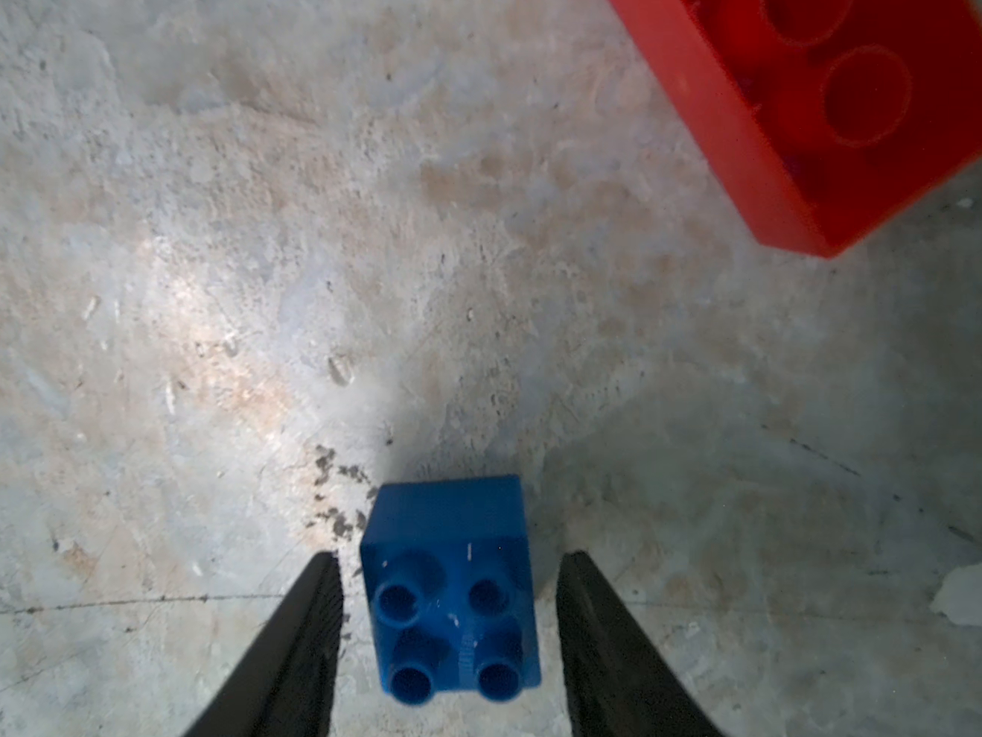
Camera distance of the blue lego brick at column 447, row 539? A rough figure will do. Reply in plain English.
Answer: From where the picture was taken, the blue lego brick at column 447, row 539 is about 3 in away.
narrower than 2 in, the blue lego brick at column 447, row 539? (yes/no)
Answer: Yes.
